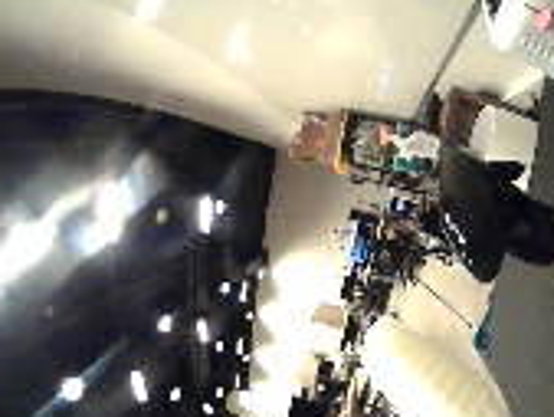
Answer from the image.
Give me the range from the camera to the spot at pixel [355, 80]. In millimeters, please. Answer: About 1467 mm from the camera.
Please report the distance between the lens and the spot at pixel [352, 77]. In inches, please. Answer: The camera is 56.8 in from the spot at pixel [352, 77].
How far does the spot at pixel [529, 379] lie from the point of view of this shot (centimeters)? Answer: It's about 19.5 cm away.
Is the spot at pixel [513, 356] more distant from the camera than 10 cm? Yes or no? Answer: Yes
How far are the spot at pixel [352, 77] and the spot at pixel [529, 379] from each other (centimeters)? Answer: I get 163.9 cm.
